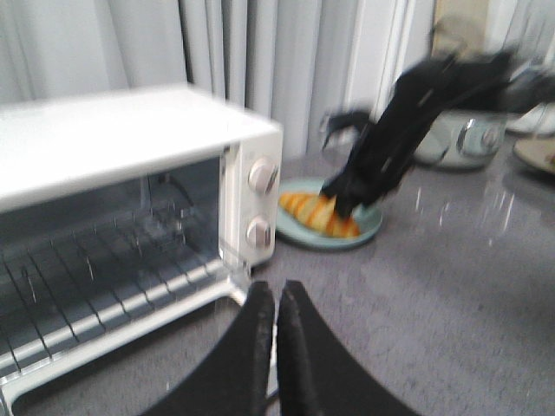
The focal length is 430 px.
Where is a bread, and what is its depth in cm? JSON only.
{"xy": [313, 210], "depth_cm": 66.4}
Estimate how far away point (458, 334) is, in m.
0.497
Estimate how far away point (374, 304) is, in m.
0.531
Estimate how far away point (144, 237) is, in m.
0.554
